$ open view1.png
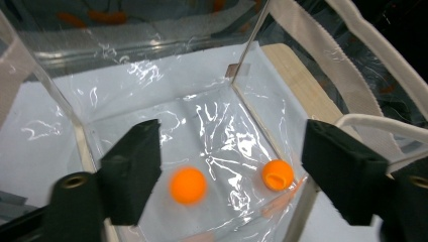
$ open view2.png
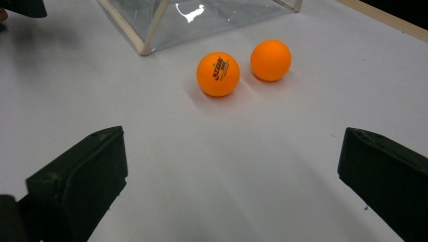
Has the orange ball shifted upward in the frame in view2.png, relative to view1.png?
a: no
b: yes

b

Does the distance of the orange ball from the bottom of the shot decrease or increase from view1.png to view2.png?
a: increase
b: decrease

a

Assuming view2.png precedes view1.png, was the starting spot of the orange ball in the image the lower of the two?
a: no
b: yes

a

